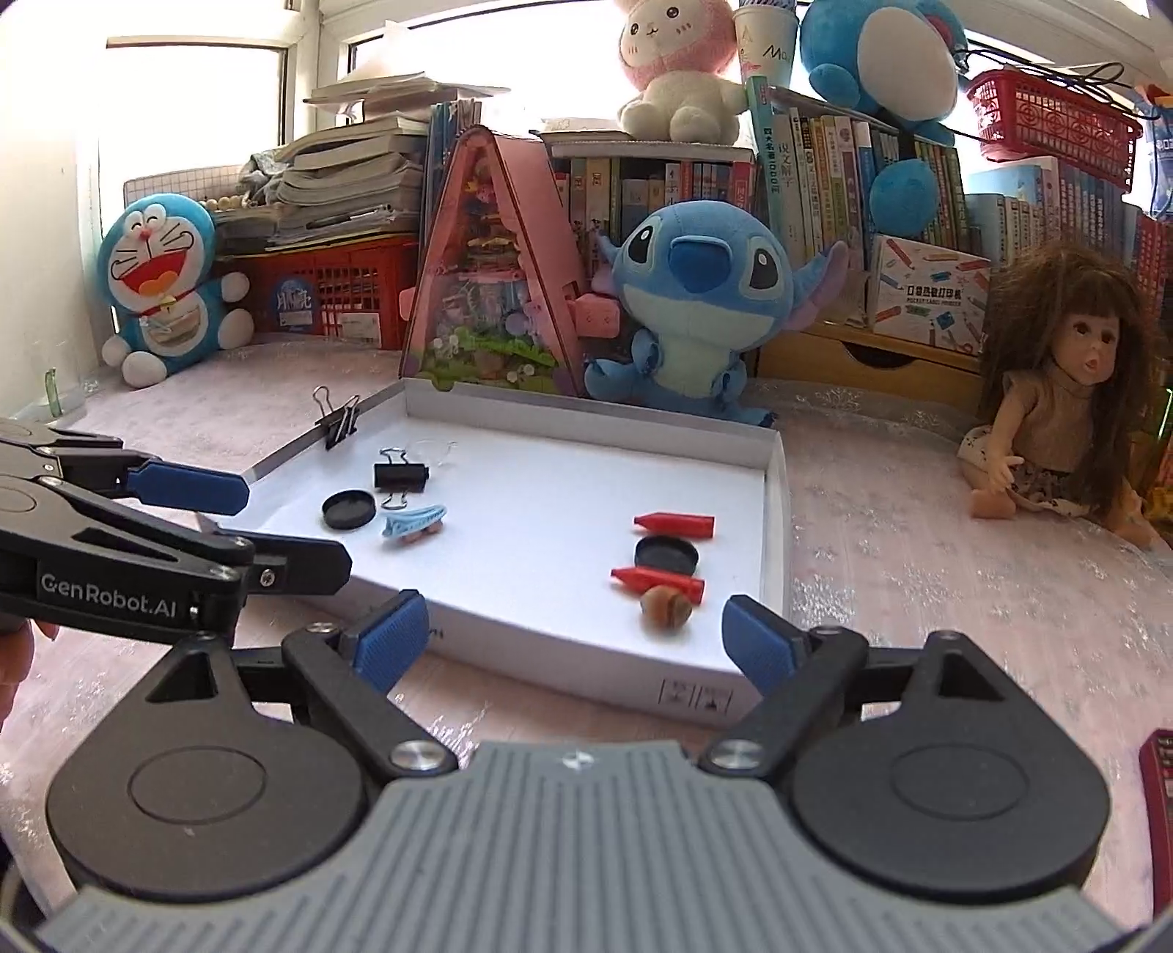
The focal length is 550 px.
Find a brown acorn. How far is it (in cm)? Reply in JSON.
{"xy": [666, 607], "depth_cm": 23.8}
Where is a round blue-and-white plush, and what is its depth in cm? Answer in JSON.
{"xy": [169, 286], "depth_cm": 51.9}
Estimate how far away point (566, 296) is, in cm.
47.6
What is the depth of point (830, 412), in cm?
46.4
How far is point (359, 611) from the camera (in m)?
0.225
